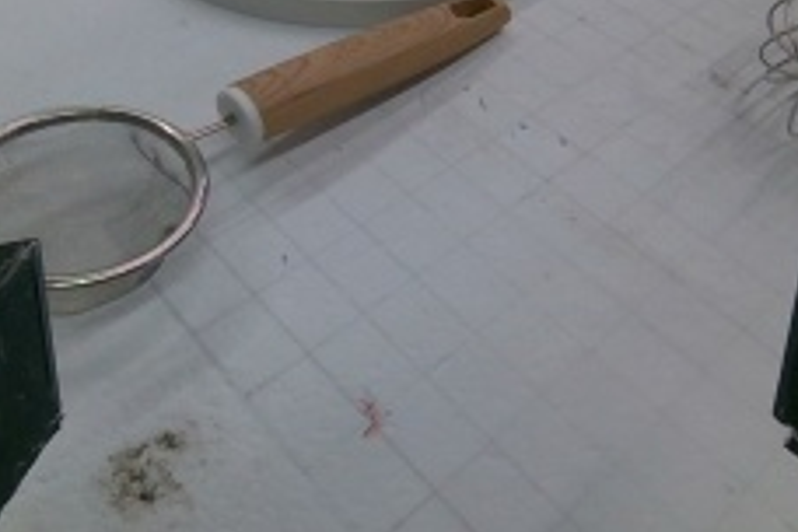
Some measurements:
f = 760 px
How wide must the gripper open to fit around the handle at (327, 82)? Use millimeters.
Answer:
19 mm, roughly.
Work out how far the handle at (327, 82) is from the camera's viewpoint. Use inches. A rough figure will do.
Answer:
Estimated at 9 in.
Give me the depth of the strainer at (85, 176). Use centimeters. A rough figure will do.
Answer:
Its depth is about 23 cm.
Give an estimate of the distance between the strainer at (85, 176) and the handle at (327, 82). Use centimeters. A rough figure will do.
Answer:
Somewhere around 8 cm.
